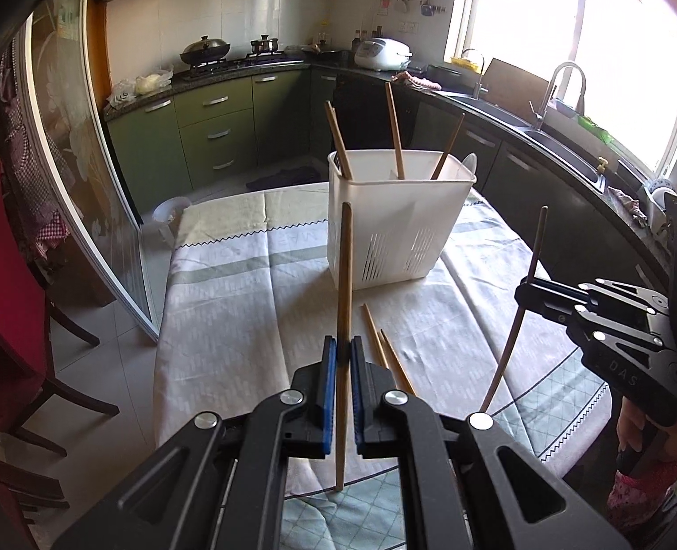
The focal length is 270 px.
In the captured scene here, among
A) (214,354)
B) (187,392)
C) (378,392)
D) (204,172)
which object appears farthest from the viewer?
(204,172)

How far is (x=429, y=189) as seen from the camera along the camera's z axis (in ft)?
0.757

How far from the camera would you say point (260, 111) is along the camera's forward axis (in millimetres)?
1419

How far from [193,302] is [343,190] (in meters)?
0.231

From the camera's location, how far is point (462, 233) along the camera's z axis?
0.430m

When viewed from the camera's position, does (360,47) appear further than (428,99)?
Yes

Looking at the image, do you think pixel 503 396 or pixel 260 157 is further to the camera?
pixel 260 157

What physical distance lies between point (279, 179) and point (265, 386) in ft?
5.597

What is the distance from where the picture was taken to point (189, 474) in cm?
4.5

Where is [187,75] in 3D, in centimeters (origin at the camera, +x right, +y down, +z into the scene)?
(-97.5, -128.9, 119.5)

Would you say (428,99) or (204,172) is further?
(204,172)

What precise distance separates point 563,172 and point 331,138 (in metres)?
1.336

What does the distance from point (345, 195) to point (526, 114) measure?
4.432 ft

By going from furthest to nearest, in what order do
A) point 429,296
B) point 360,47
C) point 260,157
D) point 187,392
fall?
point 260,157 > point 360,47 > point 429,296 > point 187,392

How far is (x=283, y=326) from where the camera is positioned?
0.299 meters

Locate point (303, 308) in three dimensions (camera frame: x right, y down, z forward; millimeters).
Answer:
(-40, 39, 316)

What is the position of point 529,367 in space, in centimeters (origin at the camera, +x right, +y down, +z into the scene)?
(24.7, 11.9, 27.4)

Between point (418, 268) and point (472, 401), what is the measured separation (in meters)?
0.175

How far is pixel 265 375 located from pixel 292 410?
206 mm

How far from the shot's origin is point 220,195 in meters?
1.616

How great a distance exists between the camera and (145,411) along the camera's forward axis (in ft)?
2.523

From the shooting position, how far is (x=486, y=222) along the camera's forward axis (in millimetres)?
459

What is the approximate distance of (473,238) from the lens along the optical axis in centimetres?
42.3
